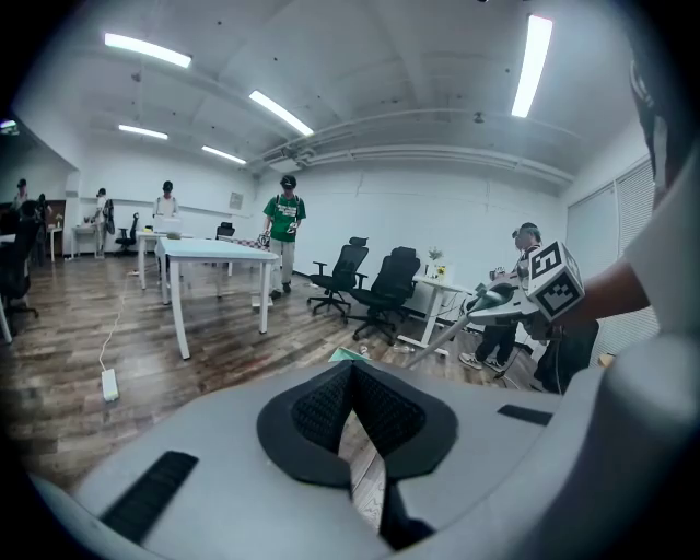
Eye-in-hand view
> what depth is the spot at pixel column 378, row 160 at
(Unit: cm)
298.8 centimetres
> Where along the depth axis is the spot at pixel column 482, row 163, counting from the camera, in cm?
180.8 centimetres
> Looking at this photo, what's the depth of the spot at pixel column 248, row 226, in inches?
209.1 inches
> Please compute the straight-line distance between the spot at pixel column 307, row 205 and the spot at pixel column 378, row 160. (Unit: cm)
199.6 centimetres
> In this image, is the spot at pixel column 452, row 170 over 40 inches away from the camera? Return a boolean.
true
